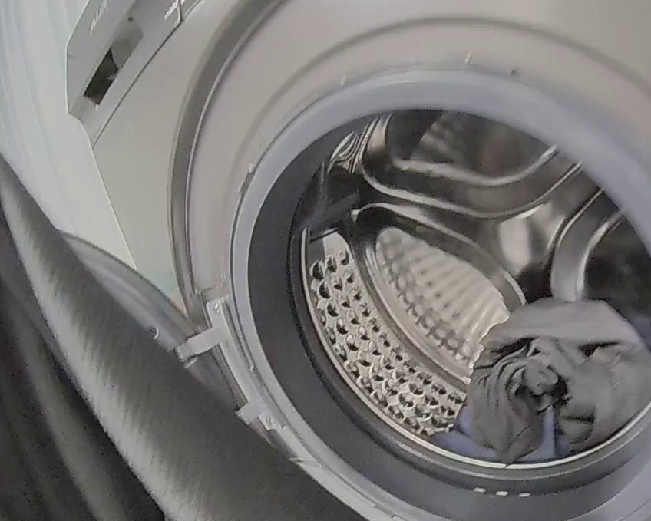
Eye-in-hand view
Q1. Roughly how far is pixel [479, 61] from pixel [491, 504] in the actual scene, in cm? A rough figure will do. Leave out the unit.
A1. 31

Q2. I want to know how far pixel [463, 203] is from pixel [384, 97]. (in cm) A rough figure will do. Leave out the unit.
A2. 32

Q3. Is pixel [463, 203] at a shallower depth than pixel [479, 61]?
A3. no

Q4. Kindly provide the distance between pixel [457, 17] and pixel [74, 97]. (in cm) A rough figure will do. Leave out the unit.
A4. 37

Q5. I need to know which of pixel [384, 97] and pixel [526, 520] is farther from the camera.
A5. pixel [526, 520]

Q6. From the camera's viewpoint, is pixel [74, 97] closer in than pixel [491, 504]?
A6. no

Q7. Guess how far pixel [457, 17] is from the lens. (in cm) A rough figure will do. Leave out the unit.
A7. 16

